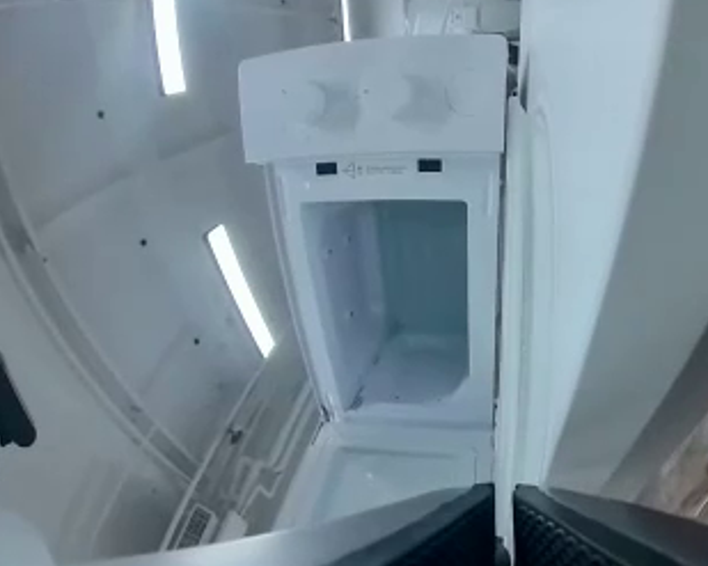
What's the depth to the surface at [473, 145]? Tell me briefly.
The scene depth at the surface at [473, 145] is 27 cm.
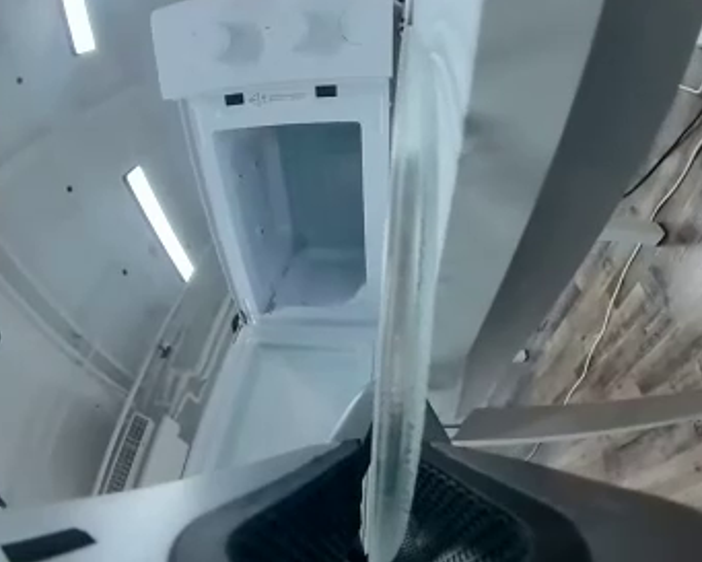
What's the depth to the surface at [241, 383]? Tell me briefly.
The scene depth at the surface at [241, 383] is 41 cm.
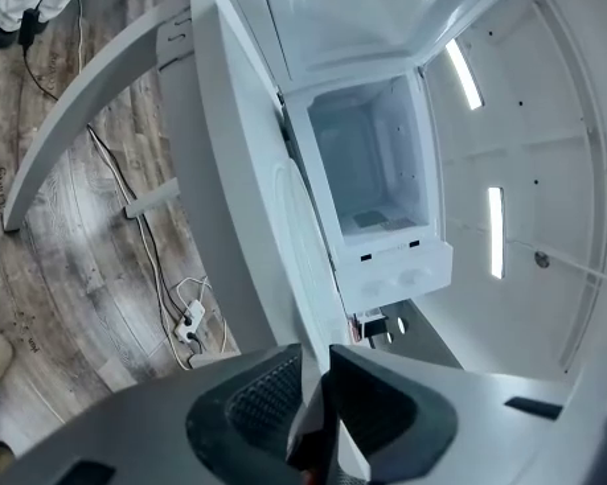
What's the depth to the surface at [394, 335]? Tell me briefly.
The scene depth at the surface at [394, 335] is 471 cm.
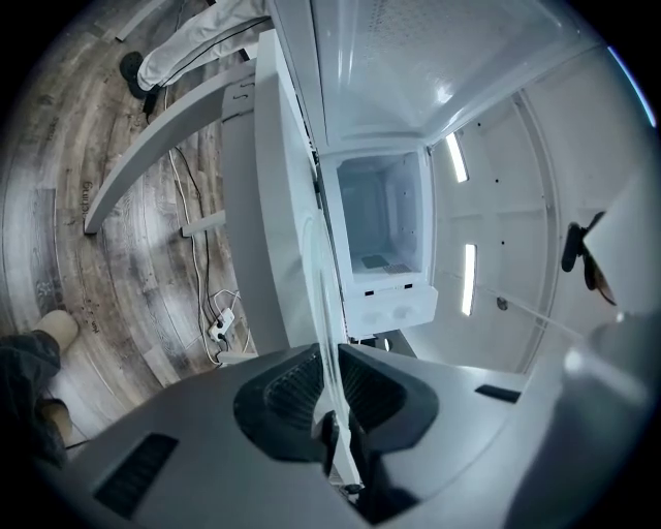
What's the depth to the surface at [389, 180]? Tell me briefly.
The scene depth at the surface at [389, 180] is 45 cm.
